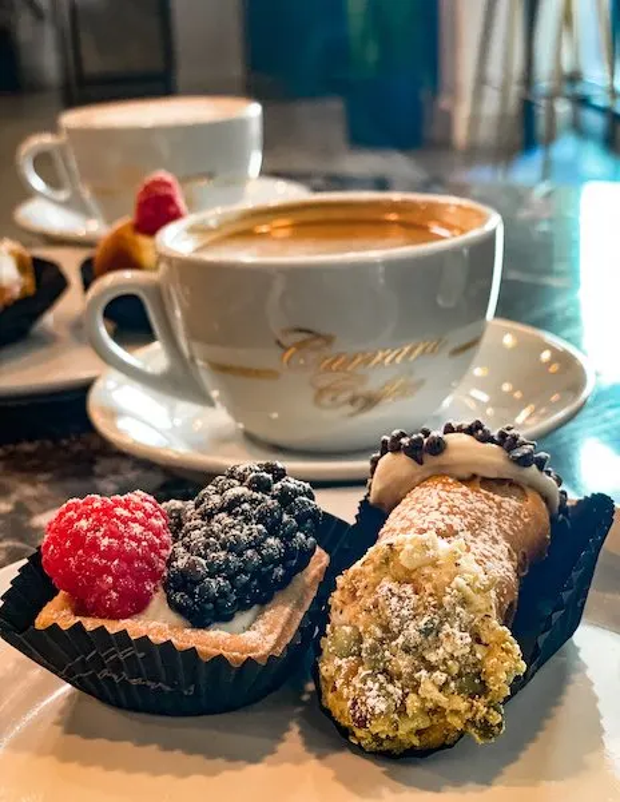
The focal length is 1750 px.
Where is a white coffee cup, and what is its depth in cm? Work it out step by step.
Pixel: (314, 321)
Edges: (90, 337), (495, 305)
Span in pixels = sqrt((495 - 90)**2 + (337 - 305)**2) = 406 px
True span ~ 11.2 cm
Depth = focal length * true span / span in pixels = 1750 * 11.2 / 406 = 48.3 cm
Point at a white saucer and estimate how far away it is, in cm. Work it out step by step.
Pixel: (217, 443)
Edges: (104, 435), (593, 378)
Span in pixels = sqrt((593 - 104)**2 + (435 - 378)**2) = 492 px
True span ~ 14.7 cm
Depth = focal length * true span / span in pixels = 1750 * 14.7 / 492 = 52.3 cm
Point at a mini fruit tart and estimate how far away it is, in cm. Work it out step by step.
Pixel: (191, 564)
Edges: (47, 572), (325, 556)
Span in pixels = sqrt((325 - 47)**2 + (572 - 556)**2) = 278 px
True span ~ 6.2 cm
Depth = focal length * true span / span in pixels = 1750 * 6.2 / 278 = 39.0 cm
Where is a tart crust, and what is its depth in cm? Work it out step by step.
Pixel: (214, 640)
Edges: (38, 627), (302, 616)
Span in pixels = sqrt((302 - 38)**2 + (627 - 616)**2) = 264 px
True span ~ 5.9 cm
Depth = focal length * true span / span in pixels = 1750 * 5.9 / 264 = 39.1 cm
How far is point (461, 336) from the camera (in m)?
0.494
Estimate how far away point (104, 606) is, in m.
0.387
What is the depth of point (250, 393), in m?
0.490
